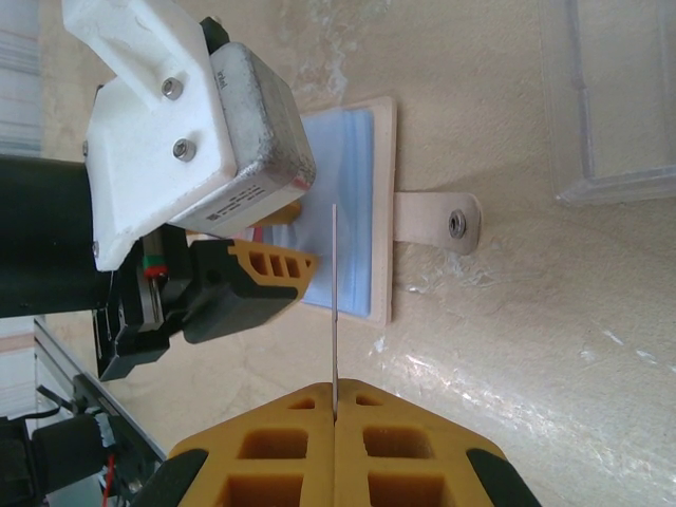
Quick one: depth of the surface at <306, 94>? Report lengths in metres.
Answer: 0.223 m
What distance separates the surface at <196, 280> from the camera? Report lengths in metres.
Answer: 0.154 m
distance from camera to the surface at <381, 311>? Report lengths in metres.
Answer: 0.194 m
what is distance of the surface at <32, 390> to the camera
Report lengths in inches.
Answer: 26.6 in
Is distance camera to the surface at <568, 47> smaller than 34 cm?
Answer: yes
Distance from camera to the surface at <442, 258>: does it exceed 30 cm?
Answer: no
